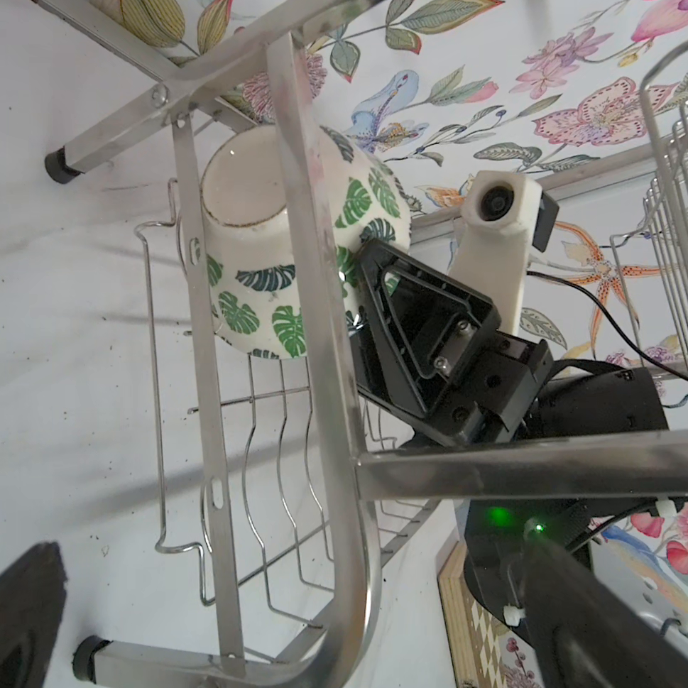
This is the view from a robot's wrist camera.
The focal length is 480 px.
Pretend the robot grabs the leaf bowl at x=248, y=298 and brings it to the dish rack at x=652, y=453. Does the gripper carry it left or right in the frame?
right
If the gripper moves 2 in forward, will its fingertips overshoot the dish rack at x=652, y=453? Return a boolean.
true
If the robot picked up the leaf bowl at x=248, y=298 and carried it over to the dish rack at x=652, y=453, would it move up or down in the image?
down
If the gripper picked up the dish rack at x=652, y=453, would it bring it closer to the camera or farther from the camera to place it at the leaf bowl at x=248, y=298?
farther
